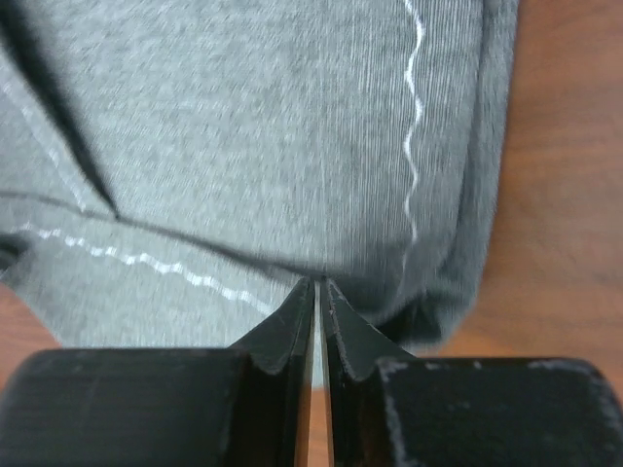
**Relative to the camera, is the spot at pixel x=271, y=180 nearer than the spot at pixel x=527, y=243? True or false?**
false

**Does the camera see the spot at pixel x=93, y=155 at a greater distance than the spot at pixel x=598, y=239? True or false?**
true

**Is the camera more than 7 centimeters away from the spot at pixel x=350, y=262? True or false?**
true

